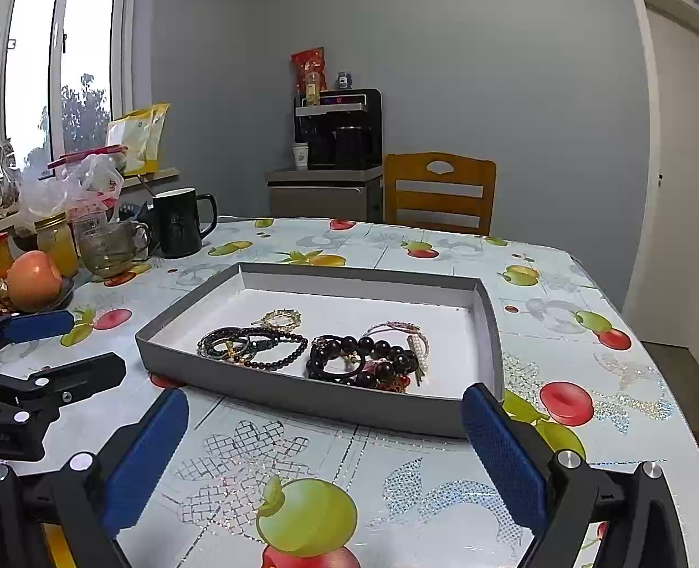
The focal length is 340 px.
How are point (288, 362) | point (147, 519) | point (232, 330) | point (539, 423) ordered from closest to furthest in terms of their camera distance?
point (147, 519) → point (539, 423) → point (288, 362) → point (232, 330)

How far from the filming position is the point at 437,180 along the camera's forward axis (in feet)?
3.896

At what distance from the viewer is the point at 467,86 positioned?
1.190m

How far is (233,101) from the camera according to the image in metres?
1.396

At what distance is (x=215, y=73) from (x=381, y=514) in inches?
65.05

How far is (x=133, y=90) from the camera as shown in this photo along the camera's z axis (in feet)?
3.195

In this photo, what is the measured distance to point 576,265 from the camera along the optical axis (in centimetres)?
51.3

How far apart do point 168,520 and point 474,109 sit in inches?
59.85

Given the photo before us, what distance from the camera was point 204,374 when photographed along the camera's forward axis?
0.774 feet

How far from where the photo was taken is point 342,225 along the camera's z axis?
701 mm

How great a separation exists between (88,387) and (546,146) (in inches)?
61.45

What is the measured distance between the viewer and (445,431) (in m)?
0.202

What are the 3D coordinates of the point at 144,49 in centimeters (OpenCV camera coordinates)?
(-75.0, -91.4, 89.2)

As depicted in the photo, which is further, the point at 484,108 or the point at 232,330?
the point at 484,108

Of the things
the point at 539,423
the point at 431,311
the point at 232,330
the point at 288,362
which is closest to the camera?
the point at 539,423

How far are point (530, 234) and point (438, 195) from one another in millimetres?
506

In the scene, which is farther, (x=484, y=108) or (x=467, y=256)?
(x=484, y=108)

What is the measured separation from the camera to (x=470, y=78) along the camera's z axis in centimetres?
117.1

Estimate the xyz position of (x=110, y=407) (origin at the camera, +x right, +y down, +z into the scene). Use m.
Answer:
(-0.194, 0.100, 0.215)

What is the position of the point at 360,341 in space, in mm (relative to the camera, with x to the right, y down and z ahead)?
(10, 49, 293)

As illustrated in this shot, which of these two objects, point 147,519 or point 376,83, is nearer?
point 147,519

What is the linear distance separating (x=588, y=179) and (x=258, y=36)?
168.1 centimetres

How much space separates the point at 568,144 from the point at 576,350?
128.2cm
